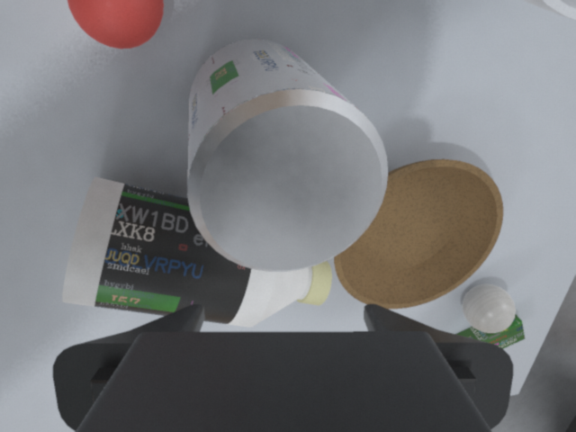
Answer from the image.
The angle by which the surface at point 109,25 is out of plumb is 65°.
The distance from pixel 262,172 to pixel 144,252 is 9.4 centimetres.
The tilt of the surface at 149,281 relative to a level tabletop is 10°.
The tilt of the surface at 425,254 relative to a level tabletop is 1°.
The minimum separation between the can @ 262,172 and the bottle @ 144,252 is 1.8 centimetres.
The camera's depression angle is 57°.
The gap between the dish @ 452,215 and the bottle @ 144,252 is 0.4 centimetres.
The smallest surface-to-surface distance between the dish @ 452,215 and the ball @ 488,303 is 3.8 centimetres.
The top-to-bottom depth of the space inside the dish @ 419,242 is 2.2 centimetres.
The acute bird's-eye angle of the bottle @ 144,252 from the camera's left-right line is 22°.
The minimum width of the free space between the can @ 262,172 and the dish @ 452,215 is 4.0 centimetres.
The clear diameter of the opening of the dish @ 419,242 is 11.1 centimetres.
